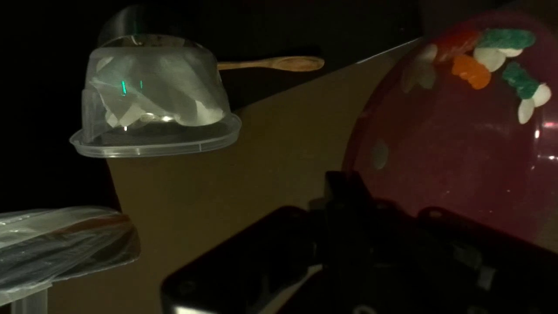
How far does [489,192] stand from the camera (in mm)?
197

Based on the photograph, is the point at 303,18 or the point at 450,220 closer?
the point at 450,220

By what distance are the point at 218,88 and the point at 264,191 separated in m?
0.367

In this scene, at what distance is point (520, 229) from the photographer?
0.200m

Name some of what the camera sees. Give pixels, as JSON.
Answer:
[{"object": "round clear bowl", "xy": [161, 150]}]

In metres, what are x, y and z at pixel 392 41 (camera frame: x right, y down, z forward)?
(0.176, -0.184, 0.503)

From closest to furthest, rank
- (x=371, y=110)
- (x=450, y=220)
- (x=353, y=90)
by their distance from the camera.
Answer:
(x=450, y=220) < (x=371, y=110) < (x=353, y=90)

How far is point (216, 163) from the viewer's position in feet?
2.302

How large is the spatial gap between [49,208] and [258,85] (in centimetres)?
36.3

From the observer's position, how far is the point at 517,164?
7.68 inches

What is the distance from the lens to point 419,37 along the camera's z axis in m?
0.503

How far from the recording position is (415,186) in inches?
7.29

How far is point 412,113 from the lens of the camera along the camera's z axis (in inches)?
6.74

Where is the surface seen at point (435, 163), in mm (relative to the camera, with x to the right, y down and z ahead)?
(89, 3, 185)

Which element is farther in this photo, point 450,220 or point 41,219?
point 41,219

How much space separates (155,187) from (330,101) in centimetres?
48.5

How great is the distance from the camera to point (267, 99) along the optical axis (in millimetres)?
642

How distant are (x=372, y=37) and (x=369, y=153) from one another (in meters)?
0.372
